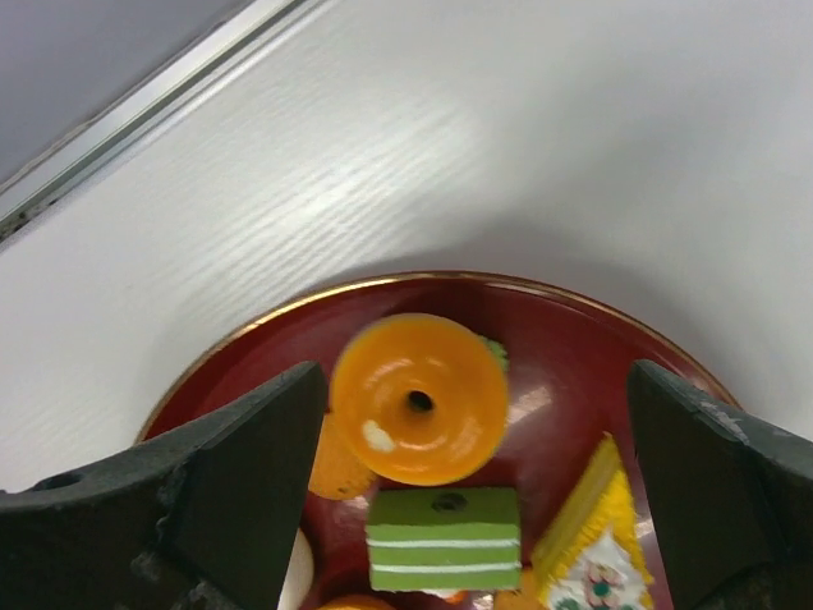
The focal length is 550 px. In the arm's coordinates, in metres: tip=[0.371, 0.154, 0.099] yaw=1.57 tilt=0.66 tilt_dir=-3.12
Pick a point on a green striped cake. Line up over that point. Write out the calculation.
Green striped cake: at (444, 539)
Going straight down, the gripper lands at: (480, 306)
Error right in the image ≈ -0.016 m
Error up in the image ≈ -0.093 m
Image right, in the arm's axes = (cos(yaw), sin(yaw)) = (cos(1.57), sin(1.57)) = (0.001, 1.000)
Image up, in the arm's axes = (-sin(yaw), cos(yaw)) = (-1.000, 0.001)
Move = error right · image right + error up · image up = -0.016 · (0.001, 1.000) + (-0.093) · (-1.000, 0.001) = (0.093, -0.016) m
New position = tip + move = (0.371, 0.154) + (0.093, -0.016) = (0.464, 0.138) m
Distance to move = √(0.093² + (-0.016)²) = 0.094 m
Lined up to begin with (within 0.02 m)? 0.094 ≥ 0.02, so no
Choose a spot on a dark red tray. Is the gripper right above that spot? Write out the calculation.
Dark red tray: at (575, 342)
Going straight down, the gripper lands at: (480, 306)
Error right in the image ≈ 0.040 m
Error up in the image ≈ -0.015 m
Image right, in the arm's axes = (cos(yaw), sin(yaw)) = (cos(1.57), sin(1.57)) = (0.001, 1.000)
Image up, in the arm's axes = (-sin(yaw), cos(yaw)) = (-1.000, 0.001)
Move = error right · image right + error up · image up = 0.040 · (0.001, 1.000) + (-0.015) · (-1.000, 0.001) = (0.015, 0.040) m
New position = tip + move = (0.371, 0.154) + (0.015, 0.040) = (0.386, 0.194) m
Distance to move = √(0.015² + 0.040²) = 0.043 m
Lined up (within 0.02 m)? 0.043 ≥ 0.02, so no
